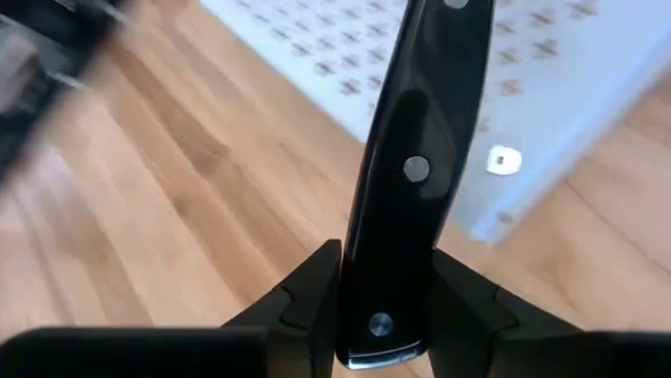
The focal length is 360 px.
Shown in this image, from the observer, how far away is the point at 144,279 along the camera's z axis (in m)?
0.360

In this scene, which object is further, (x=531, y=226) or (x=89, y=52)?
(x=89, y=52)

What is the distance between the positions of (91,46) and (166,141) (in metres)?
0.207

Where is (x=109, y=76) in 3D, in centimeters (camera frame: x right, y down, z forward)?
(-27.8, -13.9, 45.1)

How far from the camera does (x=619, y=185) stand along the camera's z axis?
0.686 ft

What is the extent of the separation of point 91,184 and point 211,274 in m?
0.216

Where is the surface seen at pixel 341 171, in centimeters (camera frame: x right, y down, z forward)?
(0.5, -1.4, 29.0)

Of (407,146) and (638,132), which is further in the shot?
(638,132)

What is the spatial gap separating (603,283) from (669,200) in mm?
59

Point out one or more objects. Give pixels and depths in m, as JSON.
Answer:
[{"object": "black-handled knife", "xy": [416, 158], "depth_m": 0.084}]

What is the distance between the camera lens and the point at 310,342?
0.057 m

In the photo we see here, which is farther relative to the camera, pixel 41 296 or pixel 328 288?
pixel 41 296

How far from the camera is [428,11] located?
0.259 ft

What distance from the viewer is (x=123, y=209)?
395 millimetres

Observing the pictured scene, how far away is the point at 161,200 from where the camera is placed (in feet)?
1.221

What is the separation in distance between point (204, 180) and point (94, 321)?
0.647ft

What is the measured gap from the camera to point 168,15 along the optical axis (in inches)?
16.74

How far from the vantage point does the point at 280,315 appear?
0.062 meters
